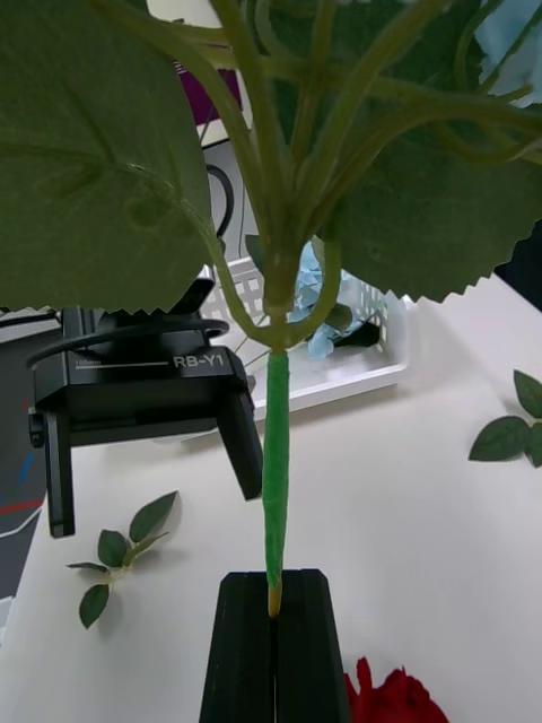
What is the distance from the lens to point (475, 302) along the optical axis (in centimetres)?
68.6

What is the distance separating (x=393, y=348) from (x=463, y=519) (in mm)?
241

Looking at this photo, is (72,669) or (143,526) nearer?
(72,669)

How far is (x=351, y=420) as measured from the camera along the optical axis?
562 mm

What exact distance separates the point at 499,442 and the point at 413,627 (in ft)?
0.711

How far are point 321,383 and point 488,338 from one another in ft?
0.800

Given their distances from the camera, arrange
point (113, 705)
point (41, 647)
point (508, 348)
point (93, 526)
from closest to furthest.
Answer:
point (113, 705), point (41, 647), point (93, 526), point (508, 348)

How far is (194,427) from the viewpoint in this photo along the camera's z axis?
0.288m

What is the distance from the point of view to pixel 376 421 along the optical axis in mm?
551

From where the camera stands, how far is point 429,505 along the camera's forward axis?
451 mm

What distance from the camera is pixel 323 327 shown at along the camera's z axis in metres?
0.594

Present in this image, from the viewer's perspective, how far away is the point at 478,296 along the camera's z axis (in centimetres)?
69.7

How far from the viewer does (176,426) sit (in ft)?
0.918

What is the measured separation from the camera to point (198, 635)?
0.405 meters

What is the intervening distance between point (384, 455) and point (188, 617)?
26.6cm

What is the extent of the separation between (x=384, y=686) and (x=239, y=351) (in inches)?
19.28

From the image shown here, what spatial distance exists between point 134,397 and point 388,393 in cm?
40.9

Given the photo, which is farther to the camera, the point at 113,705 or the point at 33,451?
the point at 33,451

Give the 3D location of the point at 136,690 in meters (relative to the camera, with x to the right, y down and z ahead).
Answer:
(-0.112, 0.285, 0.381)

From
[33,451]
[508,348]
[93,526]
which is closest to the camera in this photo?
[93,526]

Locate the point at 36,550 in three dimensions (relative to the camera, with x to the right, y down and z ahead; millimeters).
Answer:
(-269, 221, 518)

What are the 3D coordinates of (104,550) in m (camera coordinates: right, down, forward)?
(-0.178, 0.208, 0.489)

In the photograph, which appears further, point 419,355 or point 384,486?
point 419,355
